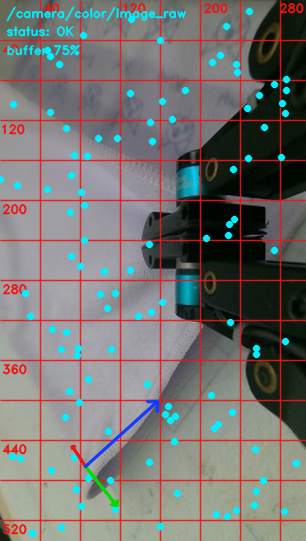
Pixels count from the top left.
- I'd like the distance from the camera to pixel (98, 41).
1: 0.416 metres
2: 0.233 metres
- 2
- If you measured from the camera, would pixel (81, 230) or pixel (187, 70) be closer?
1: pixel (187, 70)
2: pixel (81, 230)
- 1
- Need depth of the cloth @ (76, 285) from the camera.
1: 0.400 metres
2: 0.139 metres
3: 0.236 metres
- 3
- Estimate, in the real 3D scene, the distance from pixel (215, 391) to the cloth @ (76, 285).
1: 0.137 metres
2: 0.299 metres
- 1
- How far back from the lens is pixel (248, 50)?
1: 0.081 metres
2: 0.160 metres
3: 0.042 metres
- 2
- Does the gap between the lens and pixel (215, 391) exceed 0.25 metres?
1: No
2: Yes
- 1
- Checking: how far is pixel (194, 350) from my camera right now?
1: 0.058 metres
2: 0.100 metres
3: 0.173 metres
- 3
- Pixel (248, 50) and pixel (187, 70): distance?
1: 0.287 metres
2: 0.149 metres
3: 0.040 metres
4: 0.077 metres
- 3
